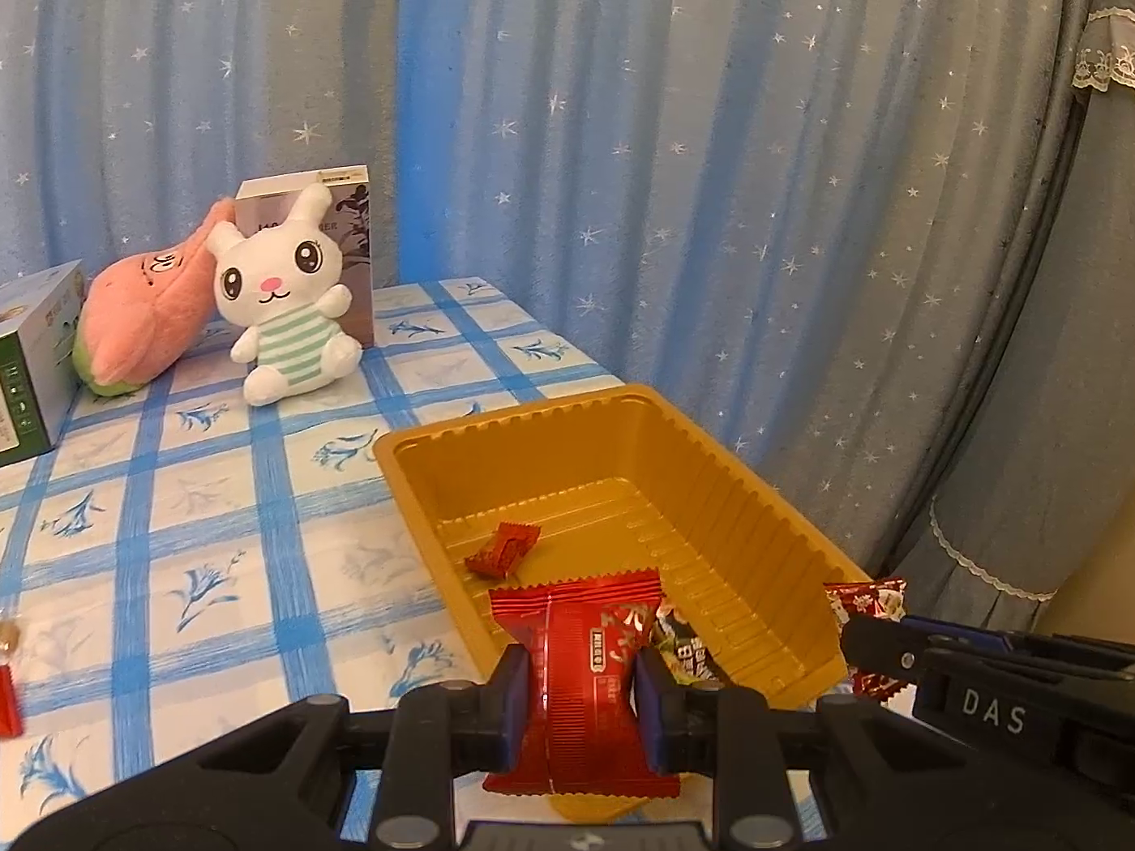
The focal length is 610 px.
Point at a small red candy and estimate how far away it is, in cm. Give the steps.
Position in the image: (504, 551)
Endpoints: (477, 576), (529, 524)
Span in pixels = √((529 − 477)² + (576 − 524)²) = 74 px
Actual span ≈ 4.8 cm
Depth = focal length × actual span / span in pixels = 610 × 4.8 / 74 = 39.6 cm
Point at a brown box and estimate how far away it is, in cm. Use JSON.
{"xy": [342, 217], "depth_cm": 50.0}
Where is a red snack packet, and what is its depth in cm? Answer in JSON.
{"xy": [581, 656], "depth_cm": 14.6}
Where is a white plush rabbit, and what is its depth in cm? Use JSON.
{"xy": [285, 316], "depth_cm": 46.5}
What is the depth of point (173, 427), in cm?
45.9
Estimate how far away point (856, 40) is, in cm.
66.7
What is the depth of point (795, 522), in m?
0.352
